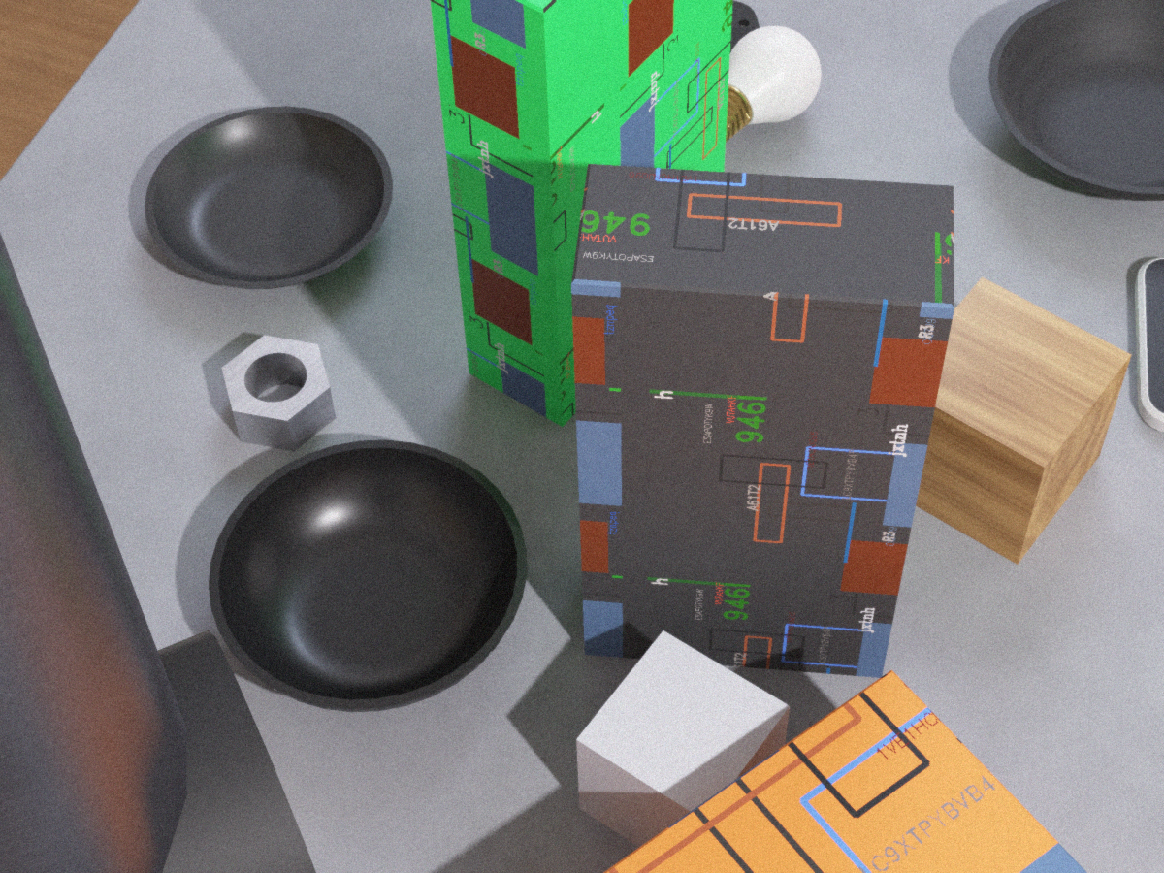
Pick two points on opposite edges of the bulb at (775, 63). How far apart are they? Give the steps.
True span ~ 3.4 cm
Edges: (772, 122), (777, 26)
Apparent span = sqrt((777 - 772)**2 + (122 - 26)**2) = 96 px
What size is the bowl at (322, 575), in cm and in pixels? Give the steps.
True span ~ 9.4 cm
Edges: (210, 575), (526, 575)
Apparent span = 526 - 210 = 316 px
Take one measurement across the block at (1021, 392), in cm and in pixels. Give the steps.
True span ~ 7.2 cm
Edges: (952, 526), (1060, 318)
Apparent span = sqrt((1060 - 952)**2 + (526 - 318)**2) = 234 px
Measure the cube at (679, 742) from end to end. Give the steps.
True span ~ 5.9 cm
Edges: (611, 828), (735, 673)
Apparent span = sqrt((735 - 611)**2 + (828 - 673)**2) = 198 px
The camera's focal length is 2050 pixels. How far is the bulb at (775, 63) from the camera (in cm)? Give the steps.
Distance from the camera = focal length * true span / apparent span = 2050 * 3.4 / 96 = 72.6 cm
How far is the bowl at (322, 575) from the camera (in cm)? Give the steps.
Distance from the camera = focal length * true span / apparent span = 2050 * 9.4 / 316 = 61.0 cm
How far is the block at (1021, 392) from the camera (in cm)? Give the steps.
Distance from the camera = focal length * true span / apparent span = 2050 * 7.2 / 234 = 63.1 cm
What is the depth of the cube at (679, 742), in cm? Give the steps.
Distance from the camera = focal length * true span / apparent span = 2050 * 5.9 / 198 = 61.1 cm
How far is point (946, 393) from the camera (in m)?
0.611
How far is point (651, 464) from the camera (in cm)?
53.6
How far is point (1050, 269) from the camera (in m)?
0.708
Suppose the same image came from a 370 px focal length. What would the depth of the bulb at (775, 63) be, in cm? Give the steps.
Distance from the camera = focal length * true span / apparent span = 370 * 3.4 / 96 = 13.1 cm
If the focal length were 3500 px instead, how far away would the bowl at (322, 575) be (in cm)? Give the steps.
Distance from the camera = focal length * true span / apparent span = 3500 * 9.4 / 316 = 104.1 cm
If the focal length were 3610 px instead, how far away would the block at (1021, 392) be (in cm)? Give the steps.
Distance from the camera = focal length * true span / apparent span = 3610 * 7.2 / 234 = 111.1 cm
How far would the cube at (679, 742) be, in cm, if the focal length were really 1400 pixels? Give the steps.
Distance from the camera = focal length * true span / apparent span = 1400 * 5.9 / 198 = 41.7 cm
